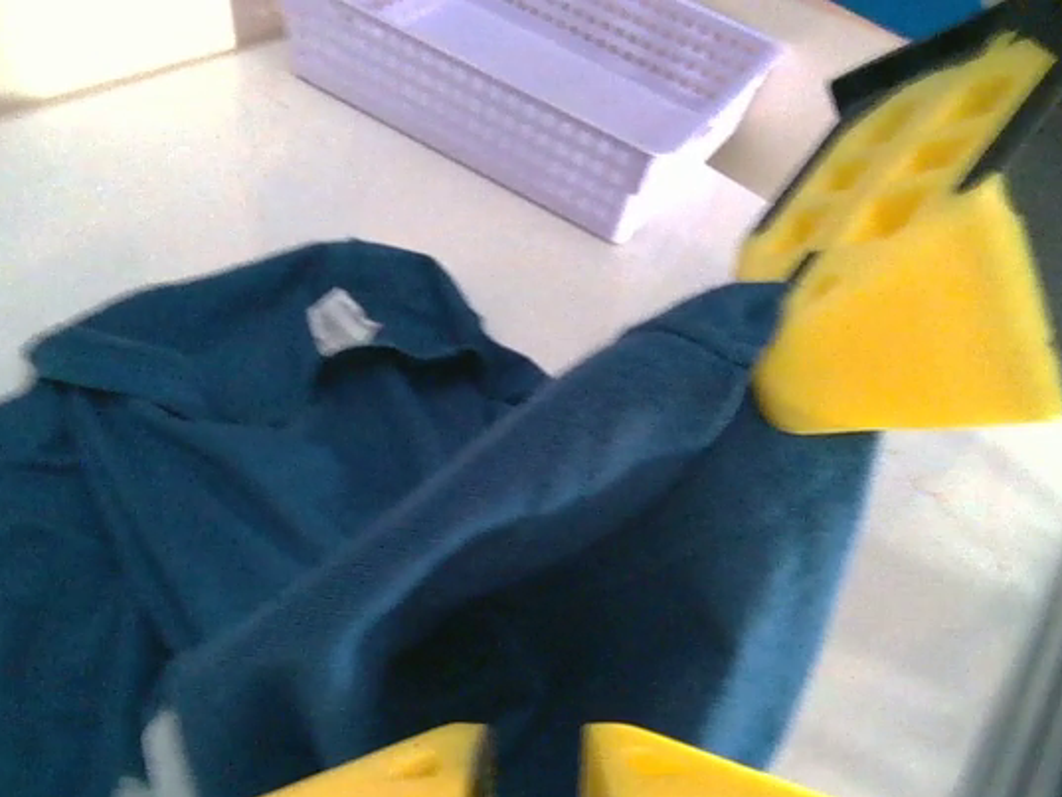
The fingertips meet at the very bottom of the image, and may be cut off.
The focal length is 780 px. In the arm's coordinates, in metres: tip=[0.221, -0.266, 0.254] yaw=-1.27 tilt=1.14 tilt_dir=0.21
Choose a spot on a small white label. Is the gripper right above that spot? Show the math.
Small white label: at (339, 325)
Spot straight below the gripper: below the image
Offset right in the image ≈ -0.070 m
Offset up in the image ≈ 0.323 m
Image right, in the arm's axes = (cos(yaw), sin(yaw)) = (cos(-1.27), sin(-1.27)) = (0.296, -0.955)
Image up, in the arm's axes = (-sin(yaw), cos(yaw)) = (0.955, 0.296)
Move = offset right * image right + offset up * image up = -0.070 * (0.296, -0.955) + 0.323 * (0.955, 0.296) = (0.288, 0.162) m
New position = tip + move = (0.221, -0.266) + (0.288, 0.162) = (0.509, -0.104) m
Length of the move = sqrt(0.288^2 + 0.162^2) = 0.330 m
Lined up (within 0.02 m)? 0.330 >= 0.02, so no
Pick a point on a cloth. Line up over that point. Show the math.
Cloth: at (281, 513)
Spot straight below the gripper: below the image
Offset right in the image ≈ -0.075 m
Offset up in the image ≈ 0.175 m
Image right, in the arm's axes = (cos(yaw), sin(yaw)) = (cos(-1.27), sin(-1.27)) = (0.296, -0.955)
Image up, in the arm's axes = (-sin(yaw), cos(yaw)) = (0.955, 0.296)
Move = offset right * image right + offset up * image up = -0.075 * (0.296, -0.955) + 0.175 * (0.955, 0.296) = (0.145, 0.123) m
New position = tip + move = (0.221, -0.266) + (0.145, 0.123) = (0.366, -0.143) m
Length of the move = sqrt(0.145^2 + 0.123^2) = 0.190 m
Lined up already (within 0.02 m)? 0.190 >= 0.02, so no
